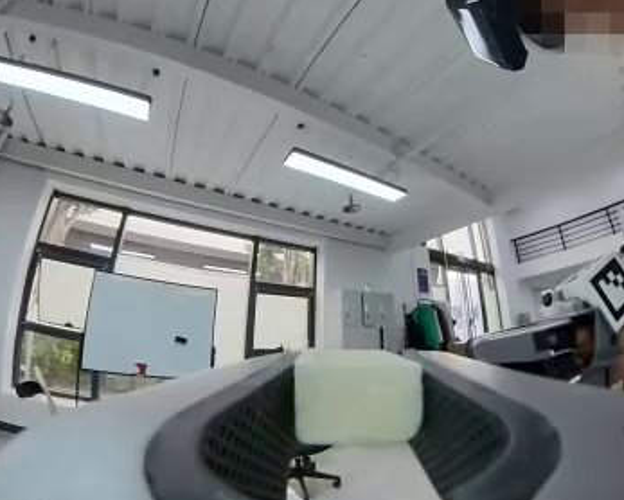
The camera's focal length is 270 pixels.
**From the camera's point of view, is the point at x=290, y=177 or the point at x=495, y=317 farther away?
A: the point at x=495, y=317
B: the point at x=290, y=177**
A

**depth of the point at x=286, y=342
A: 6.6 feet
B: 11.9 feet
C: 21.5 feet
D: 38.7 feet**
B

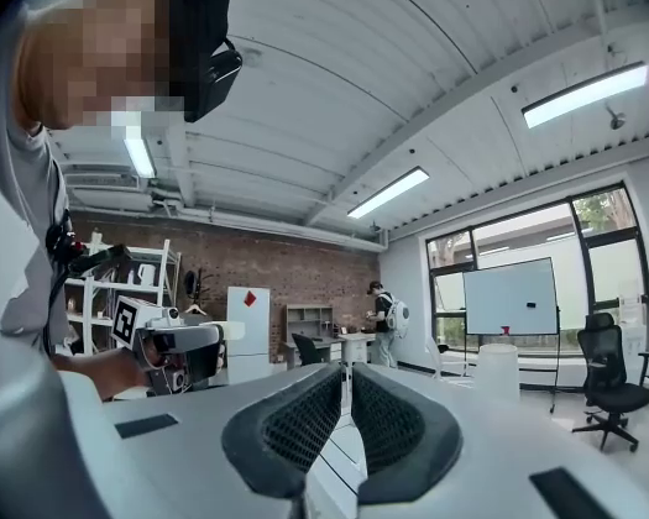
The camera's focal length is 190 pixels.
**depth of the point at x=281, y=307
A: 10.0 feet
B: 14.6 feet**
A

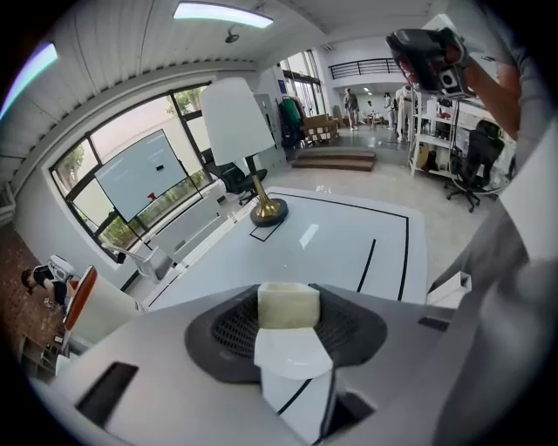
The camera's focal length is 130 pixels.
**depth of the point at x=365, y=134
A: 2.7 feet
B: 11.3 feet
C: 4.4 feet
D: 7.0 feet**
B

